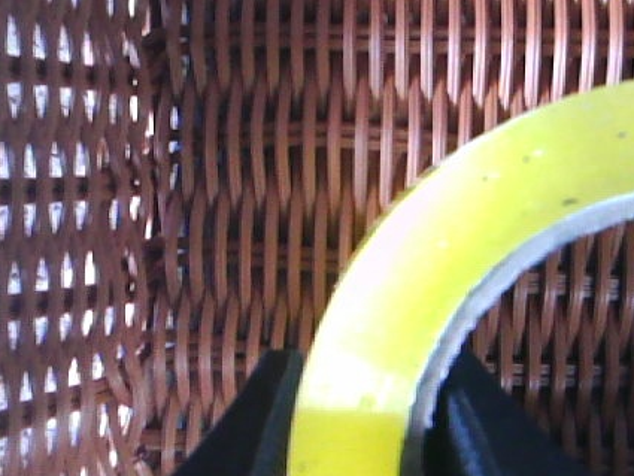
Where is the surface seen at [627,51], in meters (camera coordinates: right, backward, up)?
(0.064, -0.145, 0.038)

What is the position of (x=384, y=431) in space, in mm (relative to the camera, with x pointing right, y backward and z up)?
(8, -92, -24)

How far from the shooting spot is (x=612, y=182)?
88 mm

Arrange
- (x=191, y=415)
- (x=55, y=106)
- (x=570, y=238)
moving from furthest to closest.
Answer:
(x=191, y=415) → (x=55, y=106) → (x=570, y=238)

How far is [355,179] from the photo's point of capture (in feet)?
0.518

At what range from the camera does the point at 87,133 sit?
0.153m

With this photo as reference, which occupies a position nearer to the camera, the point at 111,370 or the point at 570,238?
the point at 570,238

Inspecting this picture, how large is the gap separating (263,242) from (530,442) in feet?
0.306

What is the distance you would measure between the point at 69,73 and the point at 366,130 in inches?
2.37

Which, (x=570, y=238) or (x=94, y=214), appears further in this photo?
(x=94, y=214)

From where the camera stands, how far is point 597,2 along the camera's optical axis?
146 mm

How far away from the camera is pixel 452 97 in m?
0.152

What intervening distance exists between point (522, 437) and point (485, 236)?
24 mm

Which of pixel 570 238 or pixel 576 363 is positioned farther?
pixel 576 363

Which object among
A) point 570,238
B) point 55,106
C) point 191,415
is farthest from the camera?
point 191,415

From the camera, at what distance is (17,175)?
0.140 m

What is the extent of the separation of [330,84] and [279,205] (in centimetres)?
2.9

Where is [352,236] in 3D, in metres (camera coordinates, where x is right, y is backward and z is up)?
(0.008, -0.160, 0.000)

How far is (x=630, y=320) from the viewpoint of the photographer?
5.92 inches

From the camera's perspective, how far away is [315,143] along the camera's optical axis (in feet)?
0.523

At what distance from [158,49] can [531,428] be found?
4.63 inches

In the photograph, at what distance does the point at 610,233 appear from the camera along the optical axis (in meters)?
0.149

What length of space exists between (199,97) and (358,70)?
36 millimetres
